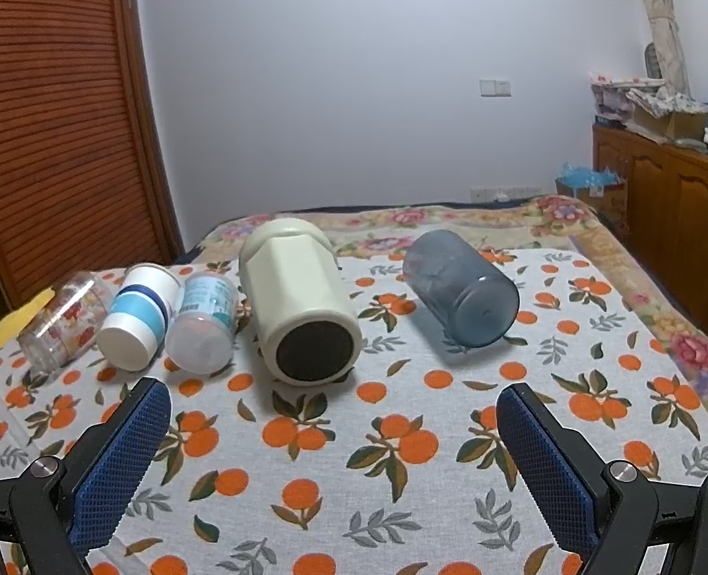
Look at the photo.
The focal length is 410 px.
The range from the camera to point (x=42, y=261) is 79.1 cm.
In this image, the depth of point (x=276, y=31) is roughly 184.2 cm.
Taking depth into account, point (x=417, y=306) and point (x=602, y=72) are 228.7 cm apart.
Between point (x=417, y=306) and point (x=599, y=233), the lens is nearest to point (x=417, y=306).
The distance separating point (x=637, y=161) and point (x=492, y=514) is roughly 194.5 cm.
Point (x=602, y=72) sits 175.0 cm from the camera.
